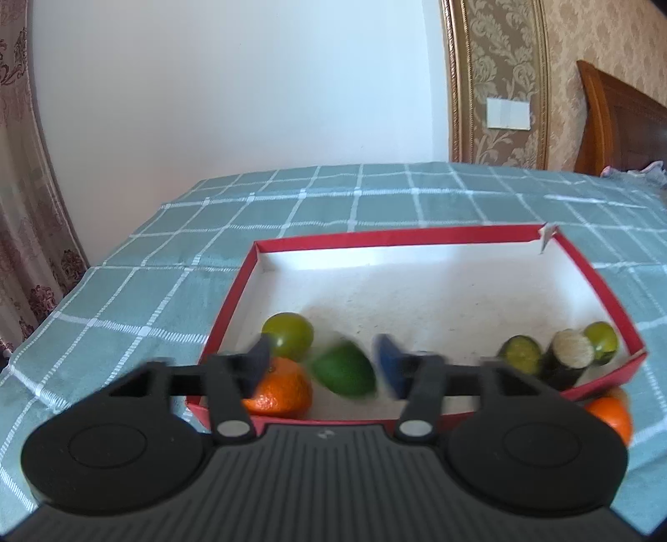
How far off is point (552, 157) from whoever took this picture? Approximately 0.868 m.
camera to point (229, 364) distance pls It's about 0.095 m away.
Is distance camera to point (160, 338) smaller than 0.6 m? Yes.
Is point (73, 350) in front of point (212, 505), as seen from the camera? No.
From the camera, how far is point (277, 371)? Somewhere near 0.166 m.
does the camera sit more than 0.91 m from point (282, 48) No.
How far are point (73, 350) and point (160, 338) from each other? The distance is about 0.114 m.
